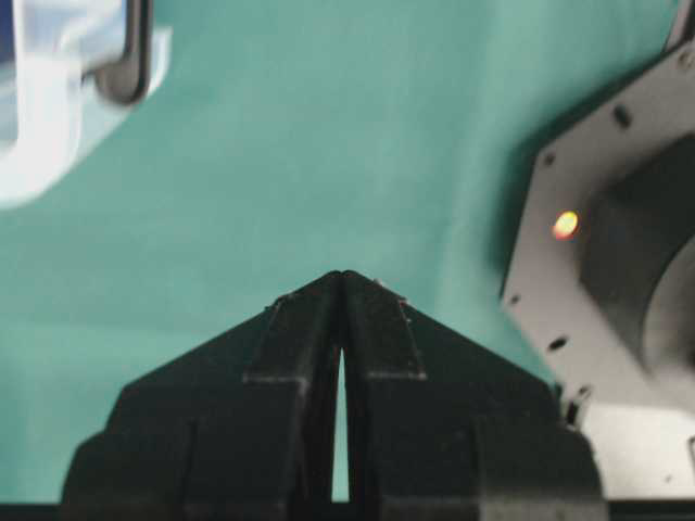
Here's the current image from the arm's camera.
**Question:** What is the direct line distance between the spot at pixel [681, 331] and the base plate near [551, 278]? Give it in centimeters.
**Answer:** 7.6 centimeters

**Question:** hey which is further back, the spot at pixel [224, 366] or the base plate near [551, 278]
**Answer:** the base plate near [551, 278]

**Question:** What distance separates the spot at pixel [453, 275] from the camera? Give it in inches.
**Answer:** 16.0 inches

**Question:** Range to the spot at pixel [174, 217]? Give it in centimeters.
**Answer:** 39.1 centimeters

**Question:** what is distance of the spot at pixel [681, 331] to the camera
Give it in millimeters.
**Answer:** 384 millimeters

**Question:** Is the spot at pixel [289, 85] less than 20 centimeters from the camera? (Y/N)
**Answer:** N

